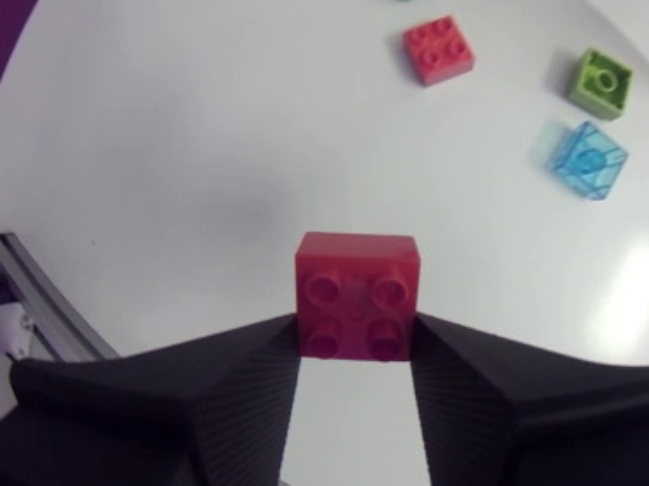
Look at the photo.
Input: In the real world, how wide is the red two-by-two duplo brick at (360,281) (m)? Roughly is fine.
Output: 0.03 m.
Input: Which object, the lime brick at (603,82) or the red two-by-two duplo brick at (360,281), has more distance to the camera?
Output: The lime brick.
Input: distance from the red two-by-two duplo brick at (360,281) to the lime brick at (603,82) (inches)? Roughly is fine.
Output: 8 in.
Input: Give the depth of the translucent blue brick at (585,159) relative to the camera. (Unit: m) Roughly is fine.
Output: 0.19 m.
